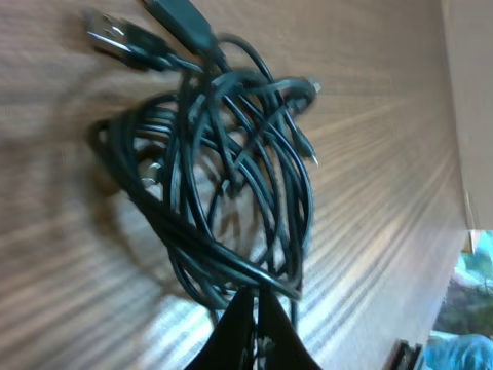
Q: teleop check: sideways distance from claw to the USB plug at pixel (122, 40)?
A: left by 4.8 centimetres
Q: I want to know how far the USB plug at pixel (122, 40) is from the camera.
A: approximately 11.9 centimetres
